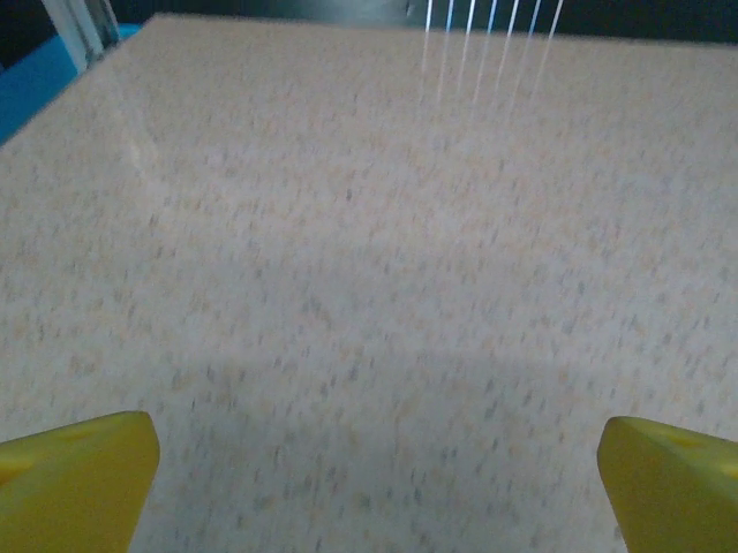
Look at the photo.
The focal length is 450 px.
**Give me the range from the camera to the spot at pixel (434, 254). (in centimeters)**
21.9 centimeters.

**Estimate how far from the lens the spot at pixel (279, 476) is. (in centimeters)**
15.1 centimeters.

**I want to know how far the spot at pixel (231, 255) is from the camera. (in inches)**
8.6 inches.

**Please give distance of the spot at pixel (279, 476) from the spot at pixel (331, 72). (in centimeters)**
29.9 centimeters.

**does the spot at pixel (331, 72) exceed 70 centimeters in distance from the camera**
No.

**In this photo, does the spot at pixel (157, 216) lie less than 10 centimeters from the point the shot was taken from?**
No.

